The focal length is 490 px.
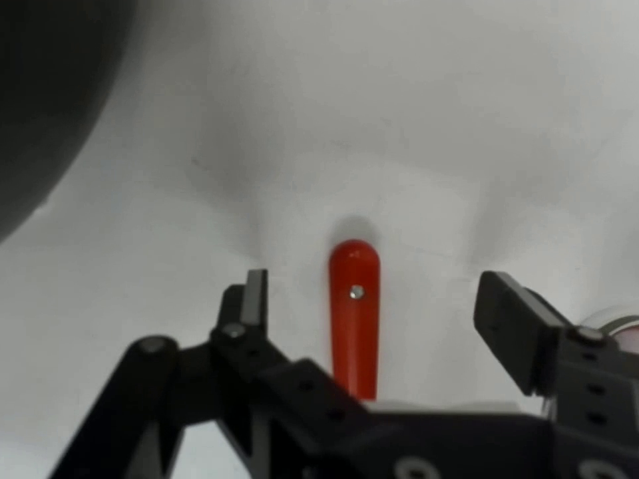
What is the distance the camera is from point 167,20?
158mm

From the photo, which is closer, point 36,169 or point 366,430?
point 366,430

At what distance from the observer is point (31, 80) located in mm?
87

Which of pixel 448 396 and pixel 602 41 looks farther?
pixel 448 396

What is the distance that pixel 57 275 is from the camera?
174 mm

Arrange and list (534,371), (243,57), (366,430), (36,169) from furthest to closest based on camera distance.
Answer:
(243,57) → (534,371) → (36,169) → (366,430)

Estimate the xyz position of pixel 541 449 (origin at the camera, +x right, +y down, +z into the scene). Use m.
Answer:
(0.040, 0.038, 0.091)

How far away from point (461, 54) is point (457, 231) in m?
0.06

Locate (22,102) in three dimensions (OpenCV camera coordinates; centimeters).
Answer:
(-5.5, -2.6, 8.7)

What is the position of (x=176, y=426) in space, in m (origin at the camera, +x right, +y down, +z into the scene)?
(-0.033, 0.043, 0.109)

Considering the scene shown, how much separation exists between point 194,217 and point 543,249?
0.412ft

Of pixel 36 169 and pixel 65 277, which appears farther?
pixel 65 277

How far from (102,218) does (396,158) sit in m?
0.11

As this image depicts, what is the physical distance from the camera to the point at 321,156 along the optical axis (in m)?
0.17

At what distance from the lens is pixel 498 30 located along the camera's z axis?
0.17m

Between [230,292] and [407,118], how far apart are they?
84 millimetres

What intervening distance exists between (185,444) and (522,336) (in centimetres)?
13.2

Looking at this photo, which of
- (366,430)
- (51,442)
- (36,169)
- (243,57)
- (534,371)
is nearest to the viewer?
(366,430)

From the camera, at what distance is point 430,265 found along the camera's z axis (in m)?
0.18

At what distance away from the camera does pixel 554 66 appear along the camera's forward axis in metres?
0.17

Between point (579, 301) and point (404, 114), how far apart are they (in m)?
0.09

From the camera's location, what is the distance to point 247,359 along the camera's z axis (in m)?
0.11

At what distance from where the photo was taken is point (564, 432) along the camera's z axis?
3.35 inches
